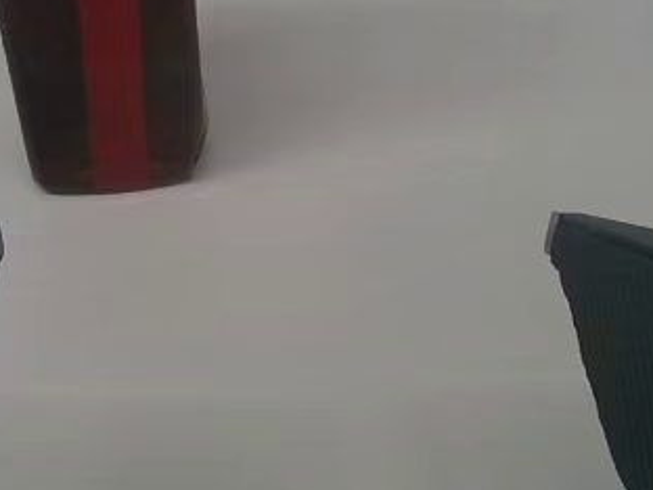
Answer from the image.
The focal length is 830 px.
1. What distance is the spot at (384, 118) from the camera at?
0.216 m
2. Give me the range from the camera to the spot at (603, 233).
0.096 m
3. the depth at the spot at (114, 47)?
0.169 m
4. For the spot at (158, 189) and the spot at (641, 241), how much farther from the camera is the first?
0.104 m
5. How much distance separates the camera from the spot at (218, 130)?
0.210 m
6. Give me the depth of the spot at (174, 197).
0.191 m
